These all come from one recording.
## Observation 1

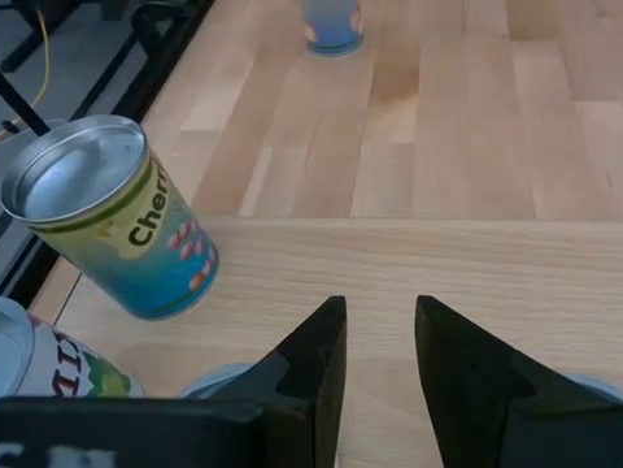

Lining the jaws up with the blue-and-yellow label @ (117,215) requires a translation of 108 mm to the left and 2 mm up.
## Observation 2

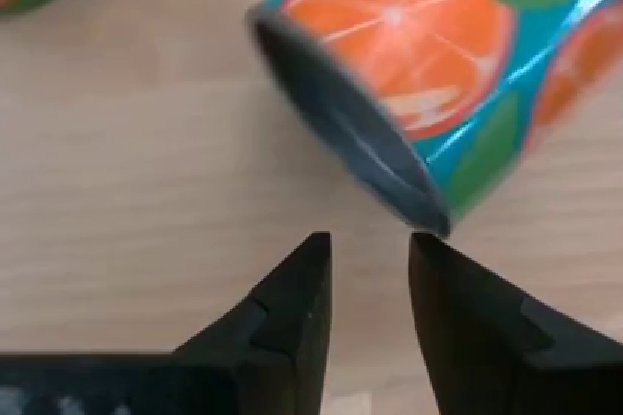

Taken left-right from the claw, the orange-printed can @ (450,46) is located 9 mm to the right.
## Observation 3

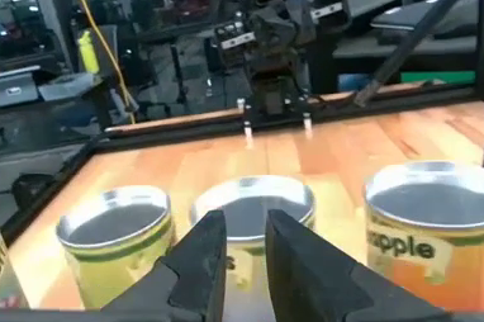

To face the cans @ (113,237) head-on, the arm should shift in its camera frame down.
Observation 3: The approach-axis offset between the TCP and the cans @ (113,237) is 109 mm.
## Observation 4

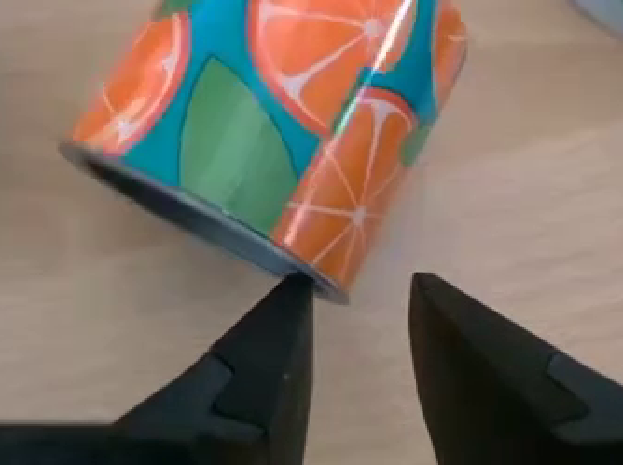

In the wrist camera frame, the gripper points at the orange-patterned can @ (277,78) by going up.
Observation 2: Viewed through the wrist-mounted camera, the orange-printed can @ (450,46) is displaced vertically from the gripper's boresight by 48 mm up.
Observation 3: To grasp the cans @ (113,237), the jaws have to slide left.
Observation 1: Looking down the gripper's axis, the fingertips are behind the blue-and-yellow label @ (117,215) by 79 mm.
